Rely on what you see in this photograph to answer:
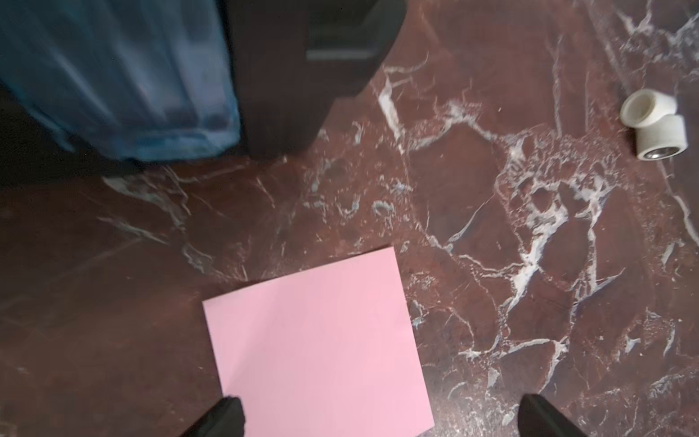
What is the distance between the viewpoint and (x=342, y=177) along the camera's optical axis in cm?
21.1

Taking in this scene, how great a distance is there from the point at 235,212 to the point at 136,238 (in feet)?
0.165

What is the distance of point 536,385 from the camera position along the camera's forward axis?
0.222 meters

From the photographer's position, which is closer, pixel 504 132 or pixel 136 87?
pixel 136 87

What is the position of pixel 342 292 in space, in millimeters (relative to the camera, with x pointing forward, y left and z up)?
(197, 3, -46)

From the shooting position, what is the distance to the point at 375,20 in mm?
106

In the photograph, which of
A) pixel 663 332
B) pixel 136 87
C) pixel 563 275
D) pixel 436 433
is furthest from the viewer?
pixel 663 332

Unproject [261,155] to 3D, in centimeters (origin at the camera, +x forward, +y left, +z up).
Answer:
(19.4, 5.3, 3.6)

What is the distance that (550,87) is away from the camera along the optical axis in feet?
0.925

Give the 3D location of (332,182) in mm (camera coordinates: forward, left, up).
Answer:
(209, 11, 23)

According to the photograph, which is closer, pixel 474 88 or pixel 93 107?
pixel 93 107

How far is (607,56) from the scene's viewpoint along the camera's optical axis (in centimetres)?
31.5

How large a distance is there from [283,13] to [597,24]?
399 millimetres

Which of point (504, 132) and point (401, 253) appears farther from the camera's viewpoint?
point (504, 132)

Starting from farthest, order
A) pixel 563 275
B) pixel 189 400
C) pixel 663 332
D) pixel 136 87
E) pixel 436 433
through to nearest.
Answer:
pixel 663 332, pixel 563 275, pixel 436 433, pixel 189 400, pixel 136 87

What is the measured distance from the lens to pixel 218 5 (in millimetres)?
84

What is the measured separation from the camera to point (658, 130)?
0.908 feet

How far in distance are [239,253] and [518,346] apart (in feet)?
0.714

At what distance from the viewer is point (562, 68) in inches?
11.48

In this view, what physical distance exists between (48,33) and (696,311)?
1.696 ft

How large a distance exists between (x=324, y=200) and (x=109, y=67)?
0.128 metres

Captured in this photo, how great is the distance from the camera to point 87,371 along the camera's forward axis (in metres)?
0.160

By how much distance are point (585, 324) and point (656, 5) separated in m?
0.407
